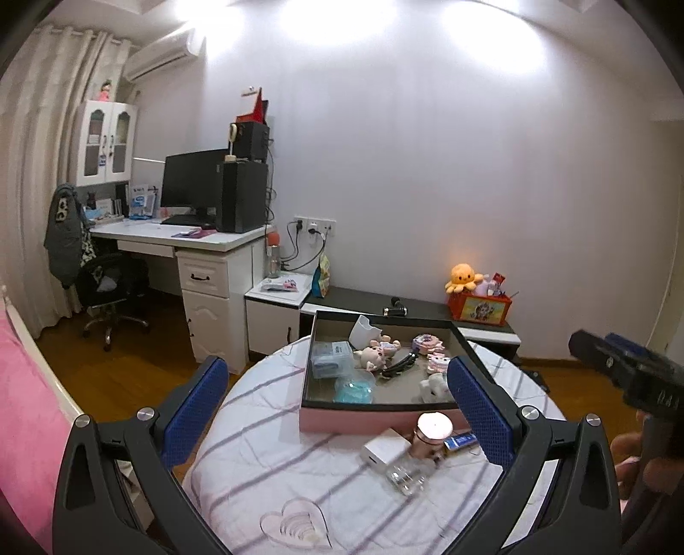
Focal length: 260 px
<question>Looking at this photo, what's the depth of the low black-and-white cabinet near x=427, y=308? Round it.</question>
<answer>142 cm.</answer>
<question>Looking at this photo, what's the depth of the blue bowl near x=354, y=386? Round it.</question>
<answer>36 cm.</answer>
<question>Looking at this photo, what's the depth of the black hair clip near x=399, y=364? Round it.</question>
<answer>41 cm.</answer>
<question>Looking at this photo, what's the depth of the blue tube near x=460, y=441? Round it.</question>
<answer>27 cm.</answer>
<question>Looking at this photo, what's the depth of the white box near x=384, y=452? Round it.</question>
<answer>25 cm.</answer>
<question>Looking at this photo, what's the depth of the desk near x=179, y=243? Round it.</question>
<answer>108 cm.</answer>
